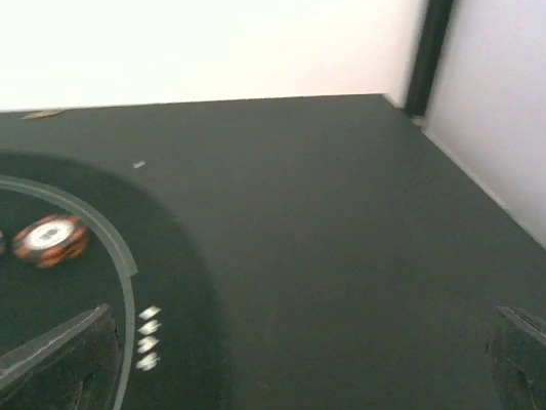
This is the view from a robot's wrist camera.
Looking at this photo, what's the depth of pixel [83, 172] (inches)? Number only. 14.4
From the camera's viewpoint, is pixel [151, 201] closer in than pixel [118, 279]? no
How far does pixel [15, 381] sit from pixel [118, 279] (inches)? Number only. 8.2
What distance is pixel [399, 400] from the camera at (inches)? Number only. 8.0
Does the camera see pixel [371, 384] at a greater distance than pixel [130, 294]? no
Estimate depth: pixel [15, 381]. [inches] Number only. 2.6
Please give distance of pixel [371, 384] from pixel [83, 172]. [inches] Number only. 11.7
